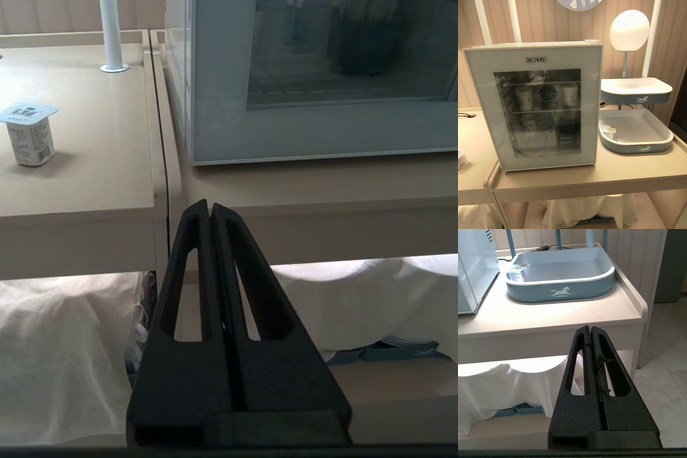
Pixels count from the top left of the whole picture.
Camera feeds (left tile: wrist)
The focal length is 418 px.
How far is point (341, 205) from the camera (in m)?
0.47
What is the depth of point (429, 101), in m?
0.48
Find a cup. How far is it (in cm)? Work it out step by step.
Pixel: (28, 133)
Opposite edges: (20, 165), (25, 102)
Apparent size = sqrt((25 - 20)^2 + (165 - 102)^2) = 63 px
True size: about 8.0 cm
Depth = focal length * true size / apparent size = 418 * 8.0 / 63 = 53.1 cm
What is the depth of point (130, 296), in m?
0.77
